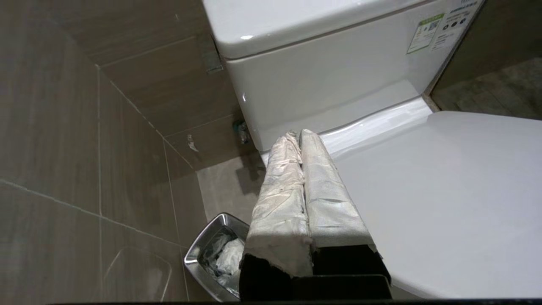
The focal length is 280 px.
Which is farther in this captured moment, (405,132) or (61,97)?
(405,132)

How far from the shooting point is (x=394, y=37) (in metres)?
0.42

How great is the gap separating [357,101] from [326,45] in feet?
0.64

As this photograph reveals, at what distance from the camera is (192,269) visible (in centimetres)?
67.6

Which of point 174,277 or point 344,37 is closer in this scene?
point 344,37

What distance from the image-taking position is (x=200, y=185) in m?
1.08

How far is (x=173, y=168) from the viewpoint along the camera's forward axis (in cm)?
86.9

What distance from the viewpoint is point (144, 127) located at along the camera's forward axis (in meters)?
0.74

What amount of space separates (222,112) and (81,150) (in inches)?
18.03

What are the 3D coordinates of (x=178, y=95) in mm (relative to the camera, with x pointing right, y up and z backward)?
(-251, 169, -735)

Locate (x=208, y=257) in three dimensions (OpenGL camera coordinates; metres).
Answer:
(-0.177, -0.279, -0.769)

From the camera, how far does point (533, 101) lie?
0.98 meters

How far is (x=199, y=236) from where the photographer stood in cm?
72.4

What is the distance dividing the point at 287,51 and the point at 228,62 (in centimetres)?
8.2

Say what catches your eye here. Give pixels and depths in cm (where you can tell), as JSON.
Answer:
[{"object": "tank", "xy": [330, 76], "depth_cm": 45.0}, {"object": "lid", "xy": [444, 191]}]

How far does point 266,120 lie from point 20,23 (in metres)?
0.40

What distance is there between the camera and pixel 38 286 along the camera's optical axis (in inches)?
11.56

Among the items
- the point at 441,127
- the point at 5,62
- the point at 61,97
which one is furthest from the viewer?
the point at 441,127
